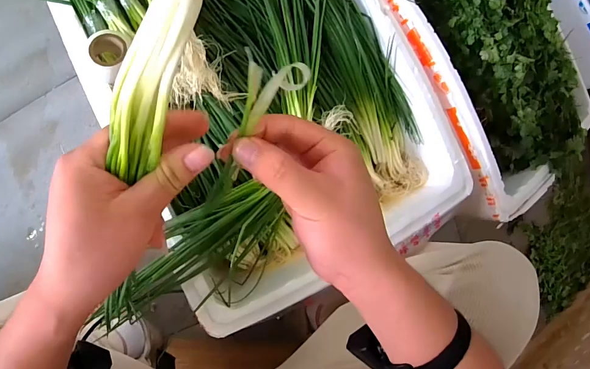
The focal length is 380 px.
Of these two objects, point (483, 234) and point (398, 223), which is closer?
point (398, 223)

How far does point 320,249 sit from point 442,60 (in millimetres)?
435

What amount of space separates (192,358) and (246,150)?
0.57 meters

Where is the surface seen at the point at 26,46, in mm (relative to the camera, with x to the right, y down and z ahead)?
(-580, -331, 647)

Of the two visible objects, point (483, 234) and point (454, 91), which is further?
point (483, 234)

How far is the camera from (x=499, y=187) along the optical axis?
55.8 cm

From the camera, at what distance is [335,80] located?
0.56 m

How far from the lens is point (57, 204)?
0.583ft

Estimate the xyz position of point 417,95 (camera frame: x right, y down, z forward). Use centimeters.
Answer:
(18.9, -13.1, 53.5)

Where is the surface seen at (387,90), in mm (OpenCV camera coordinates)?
(150, -145, 570)

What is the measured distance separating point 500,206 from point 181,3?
59.0cm

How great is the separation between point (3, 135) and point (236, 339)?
688mm

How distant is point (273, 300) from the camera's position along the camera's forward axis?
46.8 cm

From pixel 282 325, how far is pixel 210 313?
0.36 metres

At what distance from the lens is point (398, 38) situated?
1.687 feet

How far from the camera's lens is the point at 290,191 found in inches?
8.79

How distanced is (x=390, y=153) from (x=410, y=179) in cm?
5.5

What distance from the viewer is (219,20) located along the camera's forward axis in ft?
1.71

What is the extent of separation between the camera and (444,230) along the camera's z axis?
0.91 meters

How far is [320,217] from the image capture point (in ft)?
0.75
